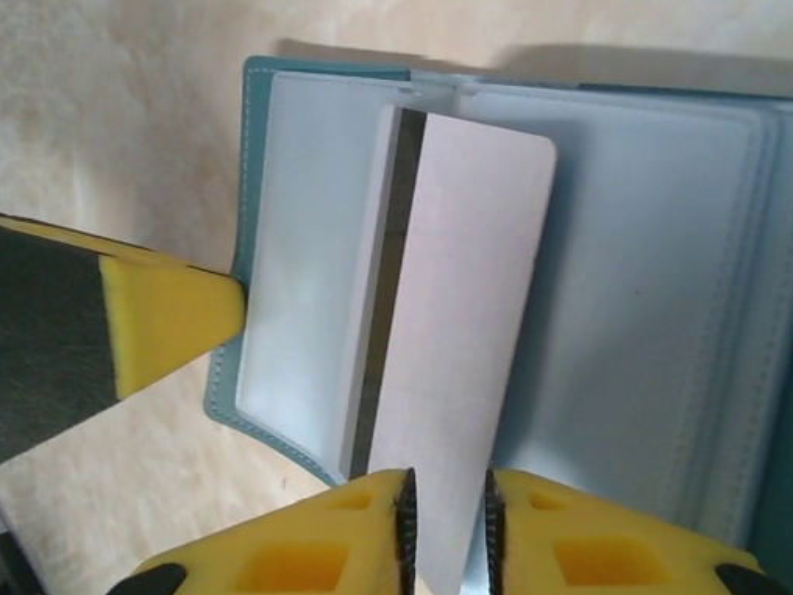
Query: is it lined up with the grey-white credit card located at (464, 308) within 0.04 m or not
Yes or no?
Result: yes
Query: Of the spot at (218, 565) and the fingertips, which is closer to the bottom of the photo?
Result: The spot at (218, 565).
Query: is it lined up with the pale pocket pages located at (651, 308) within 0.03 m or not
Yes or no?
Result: no
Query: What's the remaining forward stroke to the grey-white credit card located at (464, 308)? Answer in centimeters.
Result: About 2.6 cm.
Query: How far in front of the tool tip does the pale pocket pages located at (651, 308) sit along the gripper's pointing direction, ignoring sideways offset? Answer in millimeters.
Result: 8 mm.
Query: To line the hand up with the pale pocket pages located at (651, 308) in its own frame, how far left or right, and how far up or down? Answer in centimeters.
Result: 2.9 cm right, 2.9 cm up.
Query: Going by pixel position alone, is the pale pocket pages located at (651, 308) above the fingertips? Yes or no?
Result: Yes.
